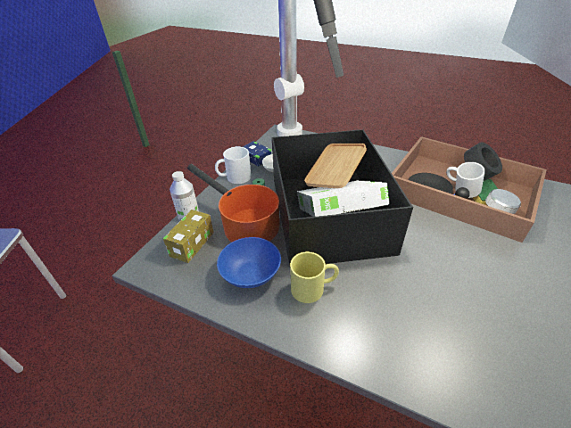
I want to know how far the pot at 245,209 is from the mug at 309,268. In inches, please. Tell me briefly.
Roughly 12.9 inches in a straight line.
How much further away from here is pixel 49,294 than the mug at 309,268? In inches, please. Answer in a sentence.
It's 36.8 inches farther away.
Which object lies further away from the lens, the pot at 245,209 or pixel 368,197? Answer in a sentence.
It would be the pot at 245,209.
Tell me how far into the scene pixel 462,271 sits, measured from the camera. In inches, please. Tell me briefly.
35.2 inches.
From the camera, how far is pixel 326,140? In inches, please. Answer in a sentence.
It's about 44.6 inches away.
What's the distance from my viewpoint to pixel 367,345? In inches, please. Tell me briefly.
Roughly 29.4 inches.
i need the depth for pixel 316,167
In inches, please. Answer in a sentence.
That's 41.4 inches.
